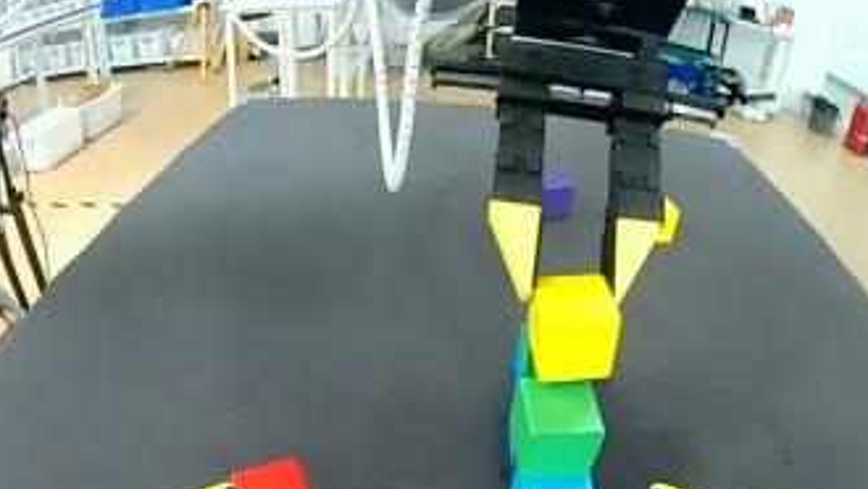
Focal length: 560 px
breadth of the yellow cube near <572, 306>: 3cm
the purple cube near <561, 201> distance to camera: 45cm
